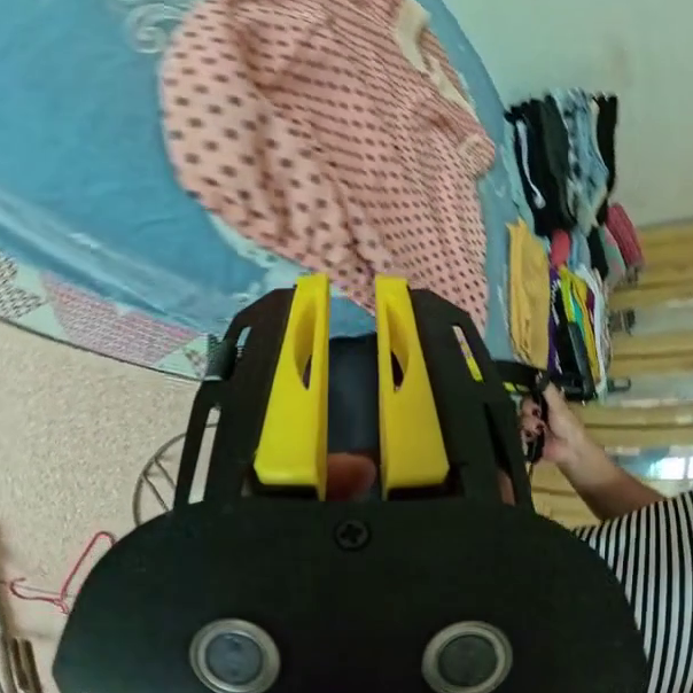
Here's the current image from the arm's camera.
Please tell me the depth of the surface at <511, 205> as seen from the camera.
Estimated at 878 mm.
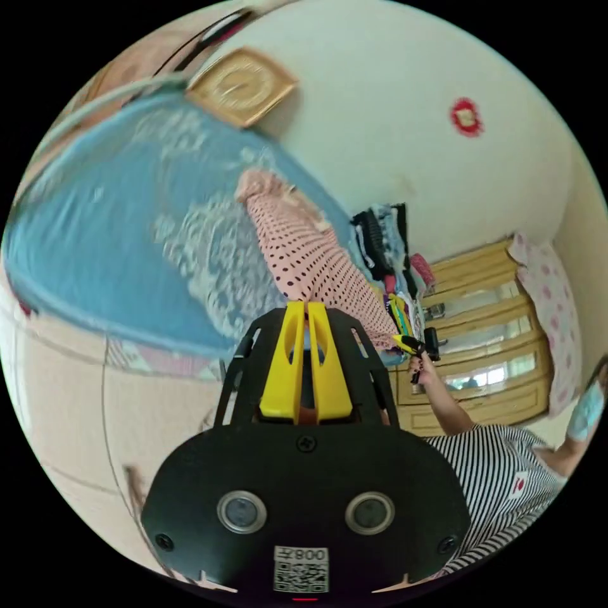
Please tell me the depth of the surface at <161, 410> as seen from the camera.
Estimated at 597 mm.
